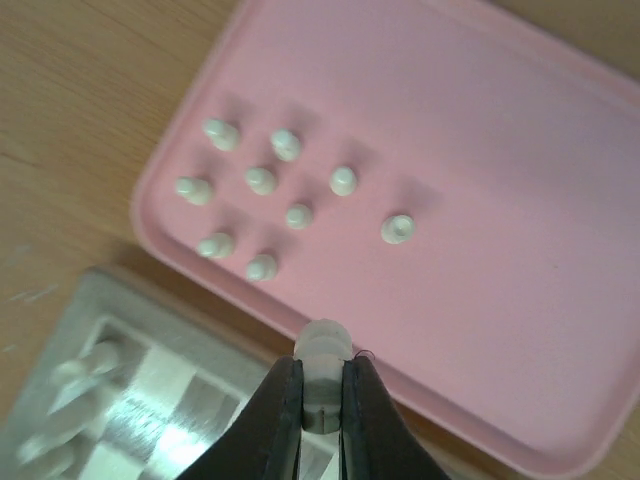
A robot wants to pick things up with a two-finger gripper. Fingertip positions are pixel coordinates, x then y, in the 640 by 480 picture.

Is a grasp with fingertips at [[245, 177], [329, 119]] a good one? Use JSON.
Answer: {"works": false, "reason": "blocked"}

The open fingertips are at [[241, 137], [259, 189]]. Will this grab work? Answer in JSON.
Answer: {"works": false, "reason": "misses"}

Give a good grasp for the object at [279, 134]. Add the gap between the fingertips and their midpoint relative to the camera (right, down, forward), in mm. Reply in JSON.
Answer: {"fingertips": [[260, 115], [315, 181]], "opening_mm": 52, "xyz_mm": [-20, -54, 232]}

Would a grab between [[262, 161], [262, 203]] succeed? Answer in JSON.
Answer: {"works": true}

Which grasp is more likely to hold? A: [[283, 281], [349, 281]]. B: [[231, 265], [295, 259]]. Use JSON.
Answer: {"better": "B", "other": "misses"}

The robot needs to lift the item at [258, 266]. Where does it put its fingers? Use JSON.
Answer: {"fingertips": [[237, 267], [290, 265]]}

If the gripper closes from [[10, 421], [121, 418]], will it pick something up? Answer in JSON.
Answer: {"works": true}

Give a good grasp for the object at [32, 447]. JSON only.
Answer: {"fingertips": [[46, 395], [83, 454]]}

